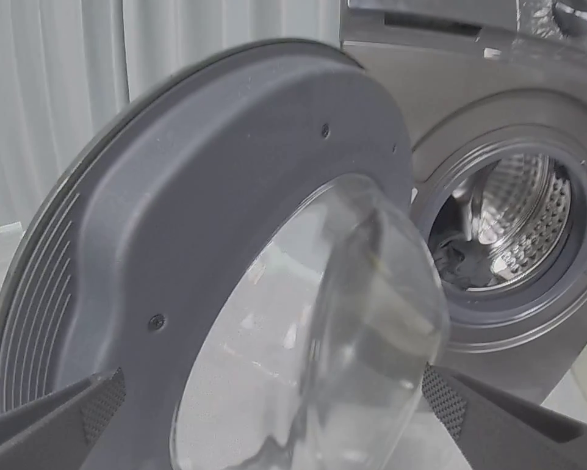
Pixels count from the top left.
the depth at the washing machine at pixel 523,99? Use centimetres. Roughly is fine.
35 centimetres
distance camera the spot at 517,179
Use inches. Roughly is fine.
27 inches
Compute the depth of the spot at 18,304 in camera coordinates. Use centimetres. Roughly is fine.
9 centimetres
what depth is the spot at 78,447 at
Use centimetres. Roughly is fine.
7 centimetres
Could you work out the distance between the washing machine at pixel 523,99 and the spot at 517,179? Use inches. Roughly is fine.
17 inches
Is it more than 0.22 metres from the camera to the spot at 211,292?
no
